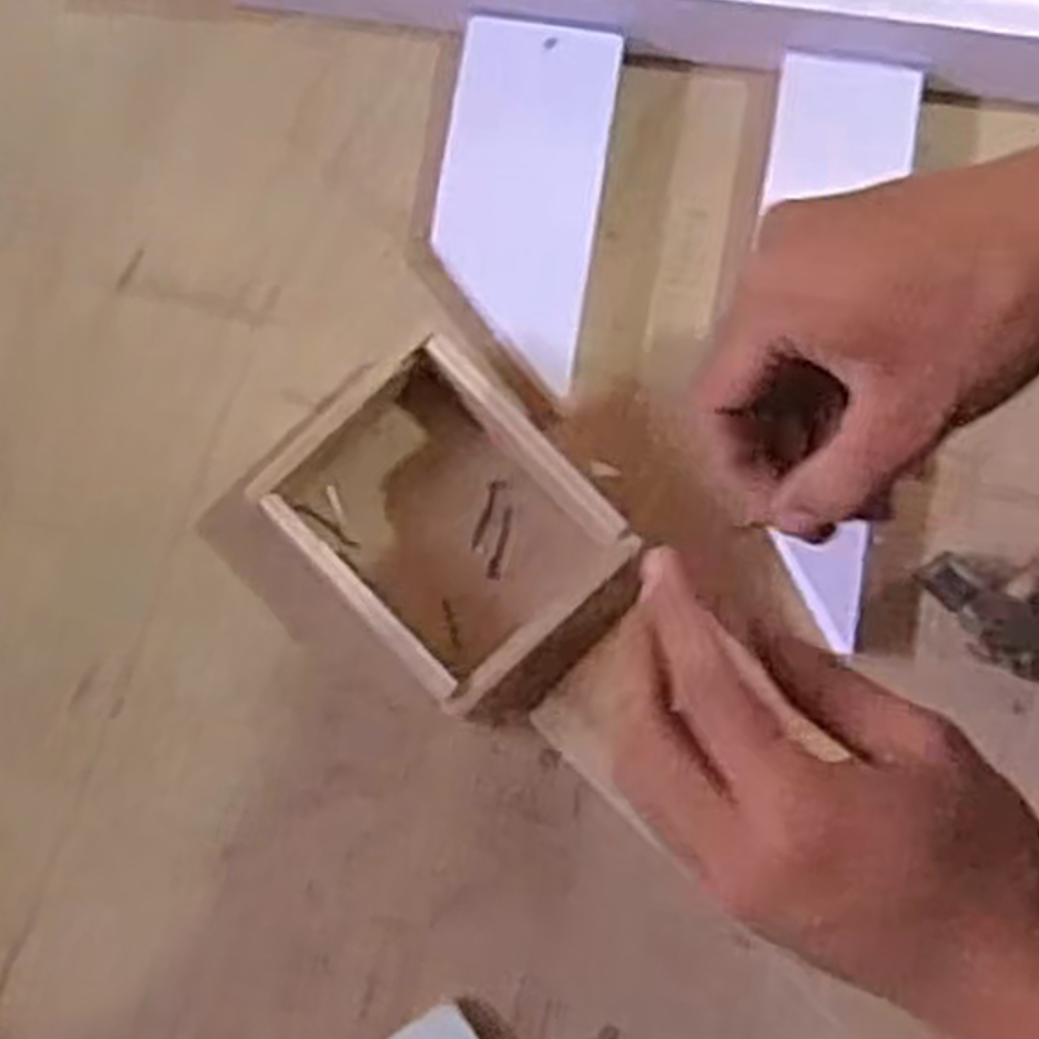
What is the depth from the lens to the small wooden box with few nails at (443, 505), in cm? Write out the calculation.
Edges: (318, 409), (563, 678)
Real size parallel to the image plane: about 15.1 cm
Size in pixels = sqrt((563 - 318)^2 + (678 - 409)^2) = 364 px
Focal length: about 1340 px
Distance from the camera = focal length * real size / size in pixels = 1340 * 15.1 / 364 = 55.6 cm
